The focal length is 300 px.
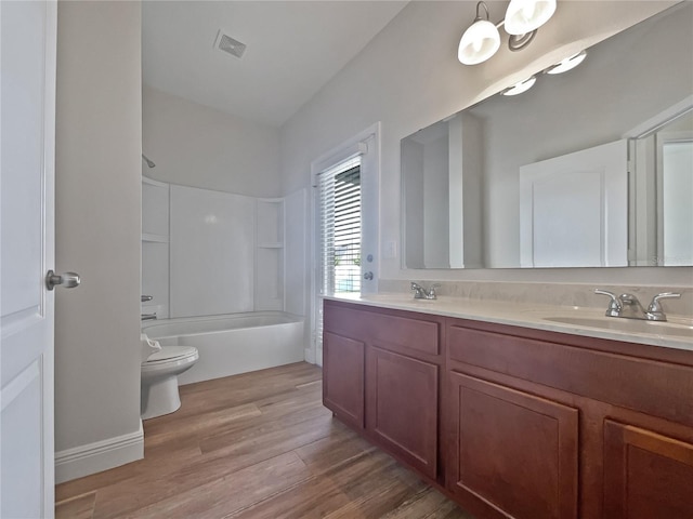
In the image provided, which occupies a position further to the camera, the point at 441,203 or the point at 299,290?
the point at 299,290

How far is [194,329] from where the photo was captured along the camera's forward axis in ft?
10.2

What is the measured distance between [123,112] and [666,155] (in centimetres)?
229

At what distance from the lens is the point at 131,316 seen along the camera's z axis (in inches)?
59.7

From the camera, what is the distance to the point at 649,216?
1060 millimetres

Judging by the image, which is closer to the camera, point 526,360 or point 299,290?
point 526,360

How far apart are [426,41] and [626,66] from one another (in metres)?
1.16

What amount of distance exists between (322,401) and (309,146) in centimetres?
245

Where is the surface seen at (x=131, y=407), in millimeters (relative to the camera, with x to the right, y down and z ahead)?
(-1081, 743, 1509)

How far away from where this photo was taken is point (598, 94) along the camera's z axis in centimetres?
119

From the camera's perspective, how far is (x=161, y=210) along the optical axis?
2.98m

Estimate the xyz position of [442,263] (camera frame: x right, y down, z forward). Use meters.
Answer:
(0.57, 0.02, 1.79)

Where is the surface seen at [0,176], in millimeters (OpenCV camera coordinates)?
(-650, -156, 563)

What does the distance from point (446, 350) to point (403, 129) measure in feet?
5.03

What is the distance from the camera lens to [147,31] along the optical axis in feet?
7.32

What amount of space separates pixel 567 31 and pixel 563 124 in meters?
0.39

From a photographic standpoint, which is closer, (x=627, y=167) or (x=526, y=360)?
(x=526, y=360)

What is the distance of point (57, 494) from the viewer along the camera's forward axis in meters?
1.27

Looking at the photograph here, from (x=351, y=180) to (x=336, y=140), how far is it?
45 cm

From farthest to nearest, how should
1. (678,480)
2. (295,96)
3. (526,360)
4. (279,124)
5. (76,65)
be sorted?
(279,124) → (295,96) → (76,65) → (526,360) → (678,480)

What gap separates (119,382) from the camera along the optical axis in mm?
1478

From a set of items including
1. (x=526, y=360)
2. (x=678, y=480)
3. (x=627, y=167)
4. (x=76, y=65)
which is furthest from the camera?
(x=76, y=65)

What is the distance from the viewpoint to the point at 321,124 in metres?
2.97
